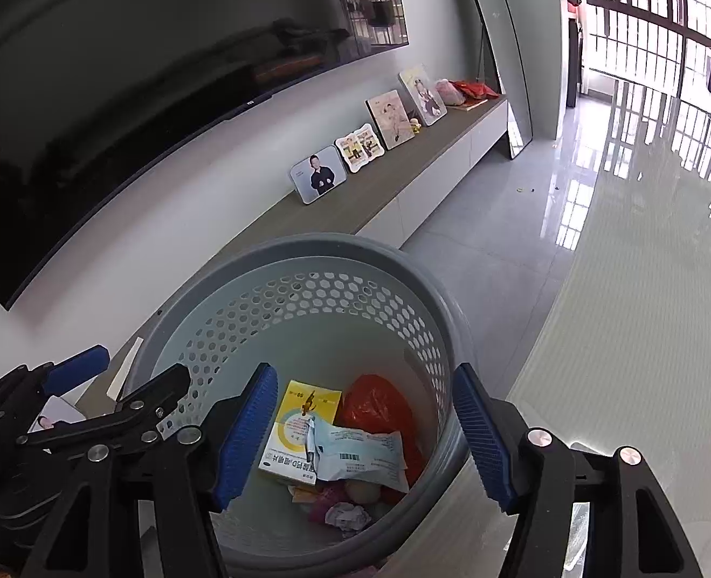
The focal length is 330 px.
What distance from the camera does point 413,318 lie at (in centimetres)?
25.2

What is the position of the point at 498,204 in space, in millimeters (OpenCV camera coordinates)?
(649, -387, 1380)

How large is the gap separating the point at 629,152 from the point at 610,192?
123mm

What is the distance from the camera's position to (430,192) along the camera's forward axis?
103.7 cm

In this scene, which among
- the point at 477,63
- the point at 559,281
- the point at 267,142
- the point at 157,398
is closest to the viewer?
the point at 157,398

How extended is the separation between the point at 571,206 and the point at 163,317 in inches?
64.82

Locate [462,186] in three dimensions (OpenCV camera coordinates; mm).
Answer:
(520, -500, 1505)

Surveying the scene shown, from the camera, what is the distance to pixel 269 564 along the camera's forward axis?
11.7cm

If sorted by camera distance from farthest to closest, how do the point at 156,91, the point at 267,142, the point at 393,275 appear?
1. the point at 267,142
2. the point at 156,91
3. the point at 393,275

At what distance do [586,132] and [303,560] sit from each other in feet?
8.909

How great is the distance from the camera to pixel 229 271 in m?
0.281

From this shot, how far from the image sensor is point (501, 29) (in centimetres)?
125.7

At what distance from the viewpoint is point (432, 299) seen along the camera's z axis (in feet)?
0.674

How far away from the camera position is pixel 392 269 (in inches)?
9.54

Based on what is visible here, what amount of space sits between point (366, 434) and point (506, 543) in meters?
0.241

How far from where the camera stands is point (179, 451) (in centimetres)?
6.7

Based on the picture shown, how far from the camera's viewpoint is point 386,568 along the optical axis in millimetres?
96

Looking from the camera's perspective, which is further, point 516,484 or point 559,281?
point 559,281

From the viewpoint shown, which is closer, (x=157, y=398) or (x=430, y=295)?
(x=157, y=398)

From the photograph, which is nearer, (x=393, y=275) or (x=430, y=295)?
(x=430, y=295)

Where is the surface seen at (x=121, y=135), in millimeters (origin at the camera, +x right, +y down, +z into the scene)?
(-459, -301, 477)

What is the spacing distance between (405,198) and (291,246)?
71.6 centimetres

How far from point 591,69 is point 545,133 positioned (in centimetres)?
155.6
